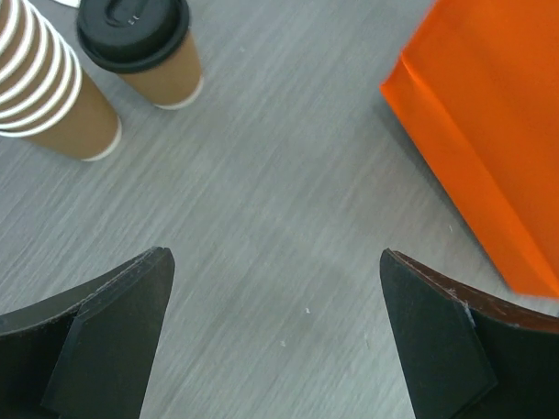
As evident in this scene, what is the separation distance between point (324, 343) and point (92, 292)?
24.0 cm

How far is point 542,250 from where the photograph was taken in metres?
0.235

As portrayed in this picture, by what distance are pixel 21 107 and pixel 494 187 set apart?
32.7cm

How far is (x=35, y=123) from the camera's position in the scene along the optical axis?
263 millimetres

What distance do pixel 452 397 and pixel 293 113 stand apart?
0.985 feet

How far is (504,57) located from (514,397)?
175 millimetres

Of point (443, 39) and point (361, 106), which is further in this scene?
point (361, 106)

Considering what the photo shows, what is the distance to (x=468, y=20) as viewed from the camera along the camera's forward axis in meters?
0.188

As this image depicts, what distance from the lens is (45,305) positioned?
0.088m

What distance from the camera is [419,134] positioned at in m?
0.297

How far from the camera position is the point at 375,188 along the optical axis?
328 mm

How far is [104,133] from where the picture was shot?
0.336m

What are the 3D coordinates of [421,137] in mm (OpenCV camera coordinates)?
(118, -59, 296)

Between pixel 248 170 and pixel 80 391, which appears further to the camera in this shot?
pixel 248 170

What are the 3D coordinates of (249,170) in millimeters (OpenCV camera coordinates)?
(-29, -37, 342)

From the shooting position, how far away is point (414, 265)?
124 mm

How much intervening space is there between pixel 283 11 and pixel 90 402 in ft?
1.289

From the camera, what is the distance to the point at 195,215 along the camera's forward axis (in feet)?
1.103

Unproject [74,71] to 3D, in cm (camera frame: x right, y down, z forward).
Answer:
(-15.4, -10.4, 27.2)

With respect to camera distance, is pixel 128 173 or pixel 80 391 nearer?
pixel 80 391

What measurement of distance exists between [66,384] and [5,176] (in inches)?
14.71

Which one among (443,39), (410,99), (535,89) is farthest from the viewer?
(410,99)

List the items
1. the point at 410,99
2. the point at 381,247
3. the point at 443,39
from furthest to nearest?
the point at 381,247, the point at 410,99, the point at 443,39
